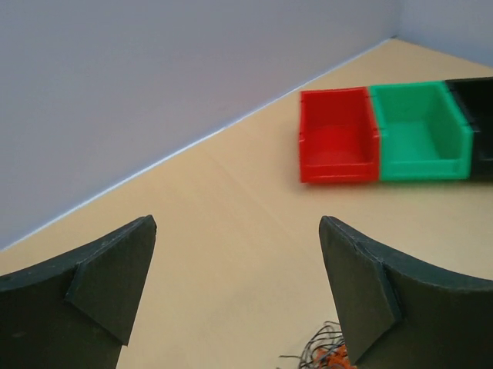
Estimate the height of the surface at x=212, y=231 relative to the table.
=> Its height is 0.0 in.
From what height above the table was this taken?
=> It's 15.2 in up.
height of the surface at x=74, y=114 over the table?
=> Its height is 6.2 in.
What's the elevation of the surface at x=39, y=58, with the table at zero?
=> Its height is 9.6 in.
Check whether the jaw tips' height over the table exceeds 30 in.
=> no
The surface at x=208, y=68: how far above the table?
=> Its height is 5.1 in.
